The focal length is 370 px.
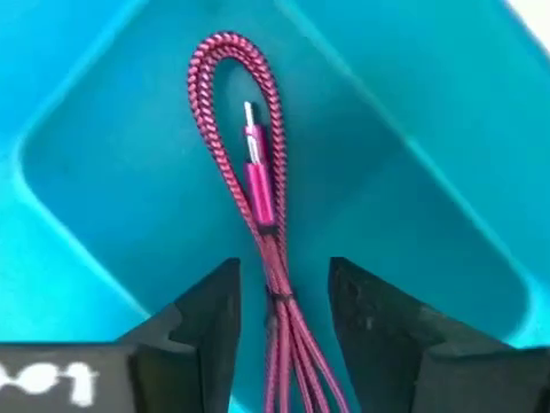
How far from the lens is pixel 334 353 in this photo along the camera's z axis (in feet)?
0.463

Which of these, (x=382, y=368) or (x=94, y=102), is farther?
(x=94, y=102)

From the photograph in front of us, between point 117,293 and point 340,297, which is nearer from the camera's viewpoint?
point 340,297

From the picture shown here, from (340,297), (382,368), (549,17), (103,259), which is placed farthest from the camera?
(103,259)

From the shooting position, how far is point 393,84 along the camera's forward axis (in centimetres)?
12.3

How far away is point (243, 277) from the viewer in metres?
0.137

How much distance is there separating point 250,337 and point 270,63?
0.325ft

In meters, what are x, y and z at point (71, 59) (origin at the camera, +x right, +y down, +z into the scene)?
(-0.071, -0.052, 0.126)

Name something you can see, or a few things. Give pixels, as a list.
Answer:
- dark red cord [258,172]

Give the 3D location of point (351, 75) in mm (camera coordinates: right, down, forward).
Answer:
(25, -43, 123)

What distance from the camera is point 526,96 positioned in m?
0.121

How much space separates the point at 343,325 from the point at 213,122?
7.3cm

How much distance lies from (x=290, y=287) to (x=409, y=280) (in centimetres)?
4.5

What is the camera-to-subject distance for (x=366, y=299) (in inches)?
3.17

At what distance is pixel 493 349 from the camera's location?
0.193 ft

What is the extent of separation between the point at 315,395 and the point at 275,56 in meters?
0.119

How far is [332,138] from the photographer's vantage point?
0.128 m

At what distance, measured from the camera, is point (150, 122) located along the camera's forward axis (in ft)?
0.424
